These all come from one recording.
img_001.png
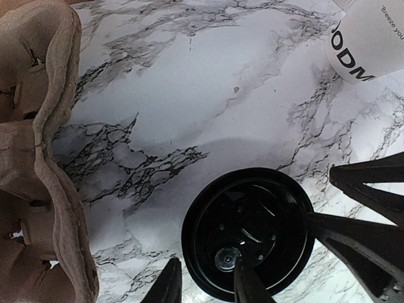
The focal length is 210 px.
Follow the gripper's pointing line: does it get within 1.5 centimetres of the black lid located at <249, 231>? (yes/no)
no

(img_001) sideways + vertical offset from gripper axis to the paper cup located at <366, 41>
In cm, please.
right by 12.9 centimetres, up by 12.1 centimetres

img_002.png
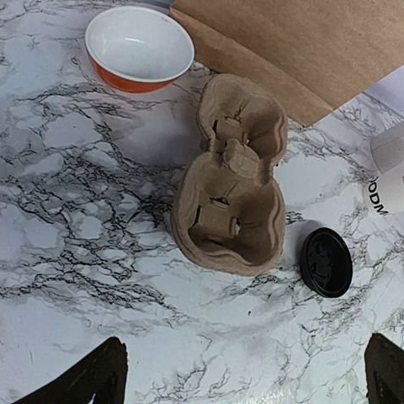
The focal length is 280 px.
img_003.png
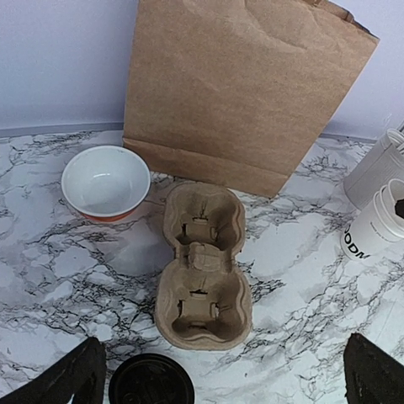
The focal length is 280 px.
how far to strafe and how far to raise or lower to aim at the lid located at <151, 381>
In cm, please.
left by 7.5 centimetres, down by 18.5 centimetres

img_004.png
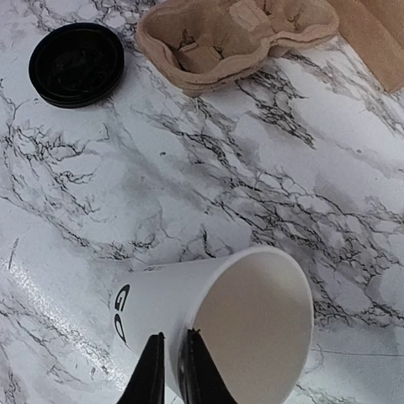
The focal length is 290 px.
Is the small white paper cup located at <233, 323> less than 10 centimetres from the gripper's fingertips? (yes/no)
yes

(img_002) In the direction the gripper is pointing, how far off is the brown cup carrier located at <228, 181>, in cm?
19.2 centimetres

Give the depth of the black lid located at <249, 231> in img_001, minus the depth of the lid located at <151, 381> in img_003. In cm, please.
-12.5 centimetres

